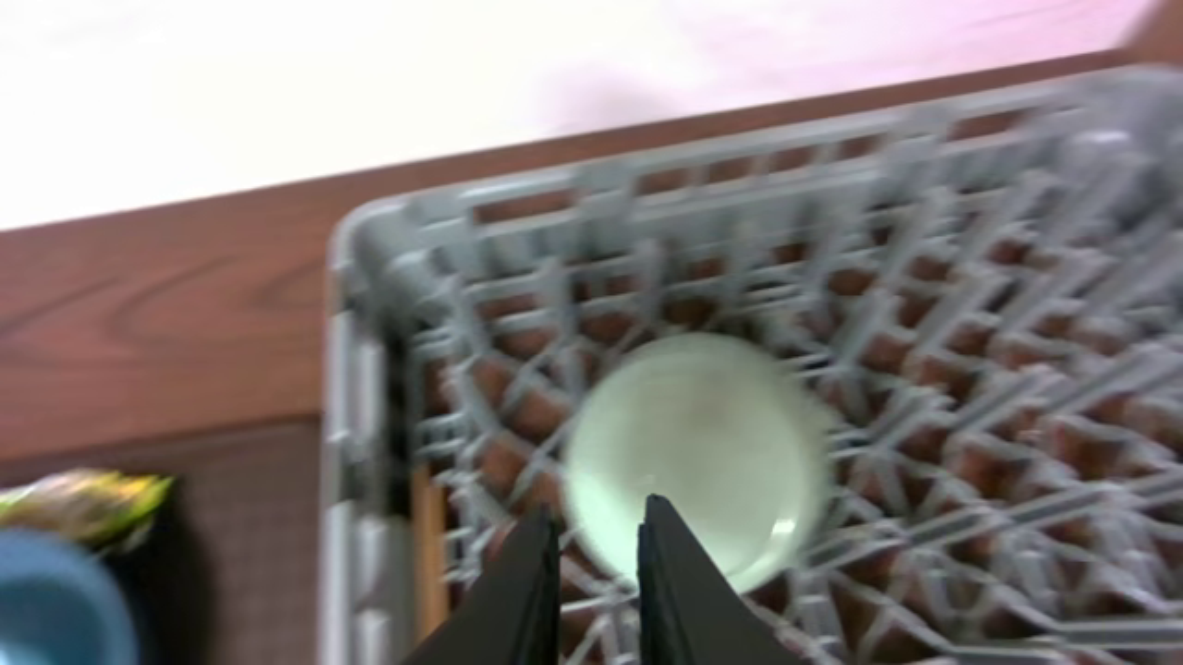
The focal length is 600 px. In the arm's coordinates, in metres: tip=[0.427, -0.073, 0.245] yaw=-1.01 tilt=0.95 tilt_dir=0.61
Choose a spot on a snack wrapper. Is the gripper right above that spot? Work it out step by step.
Snack wrapper: pixel (87, 505)
Going straight down, the gripper lands at: (622, 632)
Gap right in the picture ≈ -0.314 m
Gap up in the picture ≈ 0.065 m
Picture right, in the arm's axes = (cos(yaw), sin(yaw)) = (cos(-1.01), sin(-1.01)) = (0.532, -0.847)
Picture up, in the arm's axes = (-sin(yaw), cos(yaw)) = (0.847, 0.532)
Move = gap right · picture right + gap up · picture up = -0.314 · (0.532, -0.847) + 0.065 · (0.847, 0.532) = (-0.112, 0.301) m
New position = tip + move = (0.427, -0.073) + (-0.112, 0.301) = (0.315, 0.228) m
Length of the move = √((-0.112)² + 0.301²) = 0.321 m
Lined up (within 0.02 m)? 0.321 ≥ 0.02, so no
